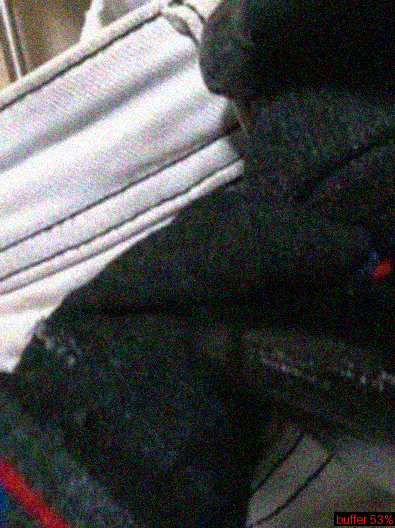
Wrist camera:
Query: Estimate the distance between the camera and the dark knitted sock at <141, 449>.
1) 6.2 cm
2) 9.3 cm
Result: 2
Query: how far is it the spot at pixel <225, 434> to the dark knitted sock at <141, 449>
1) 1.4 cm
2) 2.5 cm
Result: 1
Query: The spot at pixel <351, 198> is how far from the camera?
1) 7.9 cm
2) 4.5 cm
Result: 1
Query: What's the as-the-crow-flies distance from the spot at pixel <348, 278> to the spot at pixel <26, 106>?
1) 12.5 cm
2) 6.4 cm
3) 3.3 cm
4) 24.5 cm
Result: 2
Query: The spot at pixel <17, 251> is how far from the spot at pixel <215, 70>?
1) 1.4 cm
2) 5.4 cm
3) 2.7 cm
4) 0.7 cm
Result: 2
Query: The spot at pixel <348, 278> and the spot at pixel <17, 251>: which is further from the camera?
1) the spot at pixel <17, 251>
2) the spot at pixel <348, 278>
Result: 1
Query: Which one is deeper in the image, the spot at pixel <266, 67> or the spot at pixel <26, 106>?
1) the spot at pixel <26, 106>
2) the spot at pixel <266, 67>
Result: 1
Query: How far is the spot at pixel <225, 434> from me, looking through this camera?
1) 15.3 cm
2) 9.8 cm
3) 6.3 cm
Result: 2
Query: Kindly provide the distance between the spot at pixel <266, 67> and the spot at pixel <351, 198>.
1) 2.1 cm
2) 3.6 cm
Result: 1
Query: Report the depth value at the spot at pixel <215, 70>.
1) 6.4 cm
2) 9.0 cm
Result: 2
